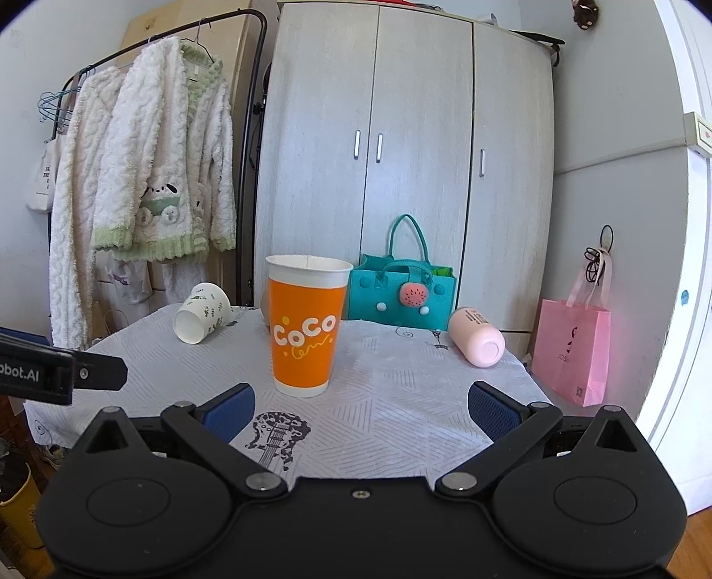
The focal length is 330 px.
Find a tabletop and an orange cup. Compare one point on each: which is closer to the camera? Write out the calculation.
Tabletop: pixel (400, 400), depth ≈ 33.9 cm
Orange cup: pixel (306, 330), depth ≈ 30.1 cm
Compare the depths: 30.1 < 33.9
Closer to the camera: orange cup
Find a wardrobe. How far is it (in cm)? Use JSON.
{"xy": [400, 133], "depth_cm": 97.3}
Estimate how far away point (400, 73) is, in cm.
90.9
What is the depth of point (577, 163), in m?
0.888
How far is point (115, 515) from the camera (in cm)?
3.7
